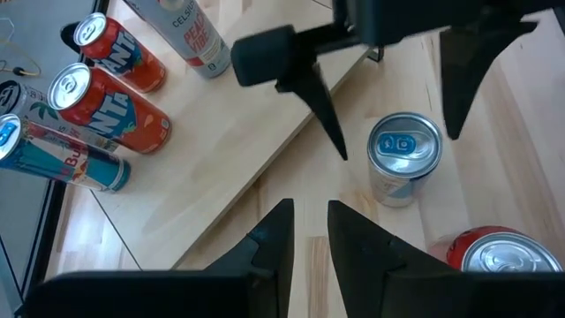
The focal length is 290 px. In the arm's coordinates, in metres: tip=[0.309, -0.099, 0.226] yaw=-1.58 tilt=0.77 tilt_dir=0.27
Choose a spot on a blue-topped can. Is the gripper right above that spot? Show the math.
Blue-topped can: at (404, 144)
Where the gripper would land: (349, 254)
Error right in the image ≈ 0.053 m
Error up in the image ≈ 0.066 m
Image right, in the arm's axes = (cos(yaw), sin(yaw)) = (cos(-1.58), sin(-1.58)) = (-0.009, -1.000)
Image up, in the arm's axes = (-sin(yaw), cos(yaw)) = (1.000, -0.009)
Move = error right × image right + error up × image up = 0.053 × (-0.009, -1.000) + 0.066 × (1.000, -0.009) = (0.066, -0.054) m
Target = tip + move = (0.309, -0.099) + (0.066, -0.054) = (0.375, -0.153) m
Length of the move = √(0.066² + (-0.054)²) = 0.085 m
Lined up (within 0.02 m)? 0.085 ≥ 0.02, so no
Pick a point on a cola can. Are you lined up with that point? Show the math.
Cola can: at (491, 248)
Where the gripper would land: (349, 254)
Error right in the image ≈ 0.098 m
Error up in the image ≈ -0.007 m (measured parallel to the ground, though from here the point appears above the landing spot)
Image right, in the arm's axes = (cos(yaw), sin(yaw)) = (cos(-1.58), sin(-1.58)) = (-0.009, -1.000)
Image up, in the arm's axes = (-sin(yaw), cos(yaw)) = (1.000, -0.009)
Move = error right × image right + error up × image up = 0.098 × (-0.009, -1.000) + (-0.007) × (1.000, -0.009) = (-0.008, -0.098) m
Target = tip + move = (0.309, -0.099) + (-0.008, -0.098) = (0.301, -0.197) m
Length of the move = √((-0.008)² + (-0.098)²) = 0.098 m
Lined up (within 0.02 m)? 0.098 ≥ 0.02, so no
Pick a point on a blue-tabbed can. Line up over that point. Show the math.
Blue-tabbed can: at (41, 153)
Where the gripper would land: (349, 254)
Error right in the image ≈ -0.286 m
Error up in the image ≈ 0.091 m
Image right, in the arm's axes = (cos(yaw), sin(yaw)) = (cos(-1.58), sin(-1.58)) = (-0.009, -1.000)
Image up, in the arm's axes = (-sin(yaw), cos(yaw)) = (1.000, -0.009)
Move = error right × image right + error up × image up = -0.286 × (-0.009, -1.000) + 0.091 × (1.000, -0.009) = (0.094, 0.285) m
Target = tip + move = (0.309, -0.099) + (0.094, 0.285) = (0.403, 0.186) m
Length of the move = √(0.094² + 0.285²) = 0.300 m
Lined up to begin with (within 0.02 m)? 0.300 ≥ 0.02, so no
